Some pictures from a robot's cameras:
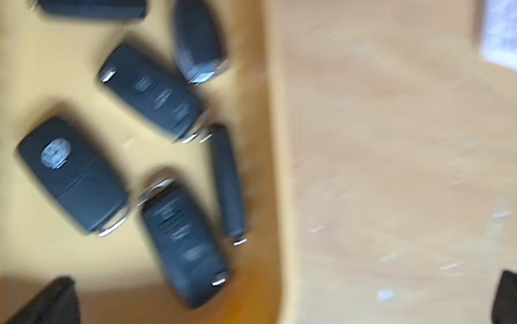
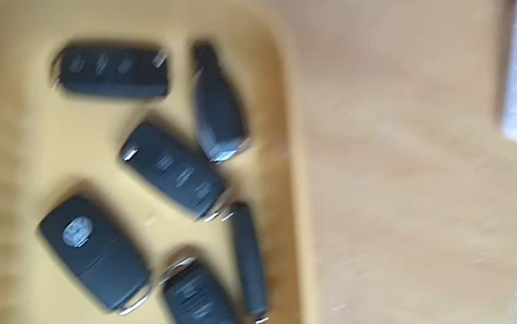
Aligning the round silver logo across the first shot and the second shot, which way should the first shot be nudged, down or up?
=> Down.
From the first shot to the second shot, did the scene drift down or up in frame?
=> Down.
